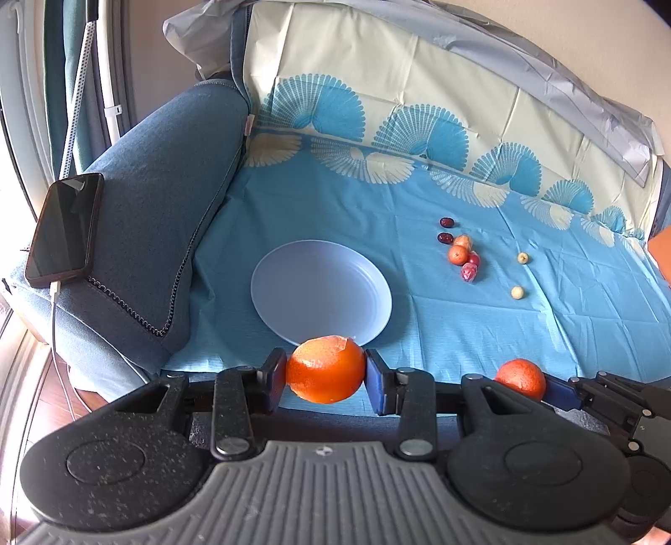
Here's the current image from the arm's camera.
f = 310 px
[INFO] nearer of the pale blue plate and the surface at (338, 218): The pale blue plate.
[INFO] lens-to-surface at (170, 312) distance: 32.3 cm.
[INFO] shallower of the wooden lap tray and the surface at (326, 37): Wooden lap tray not found.
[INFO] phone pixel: (65, 228)
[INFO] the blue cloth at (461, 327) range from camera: 45.3 cm.
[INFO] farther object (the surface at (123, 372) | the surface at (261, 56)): The surface at (261, 56).
